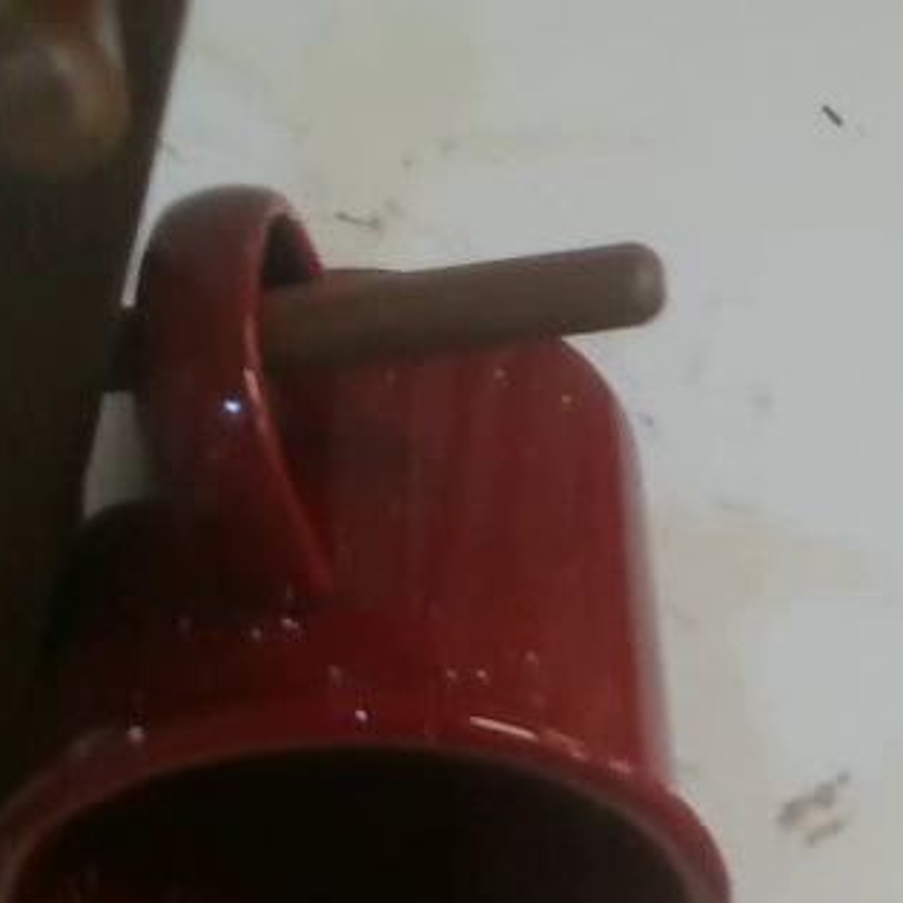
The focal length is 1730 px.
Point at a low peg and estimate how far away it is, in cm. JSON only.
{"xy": [462, 296], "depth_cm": 19.6}
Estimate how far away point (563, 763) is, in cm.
20.5
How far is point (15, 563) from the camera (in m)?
0.216
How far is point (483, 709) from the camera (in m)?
0.203
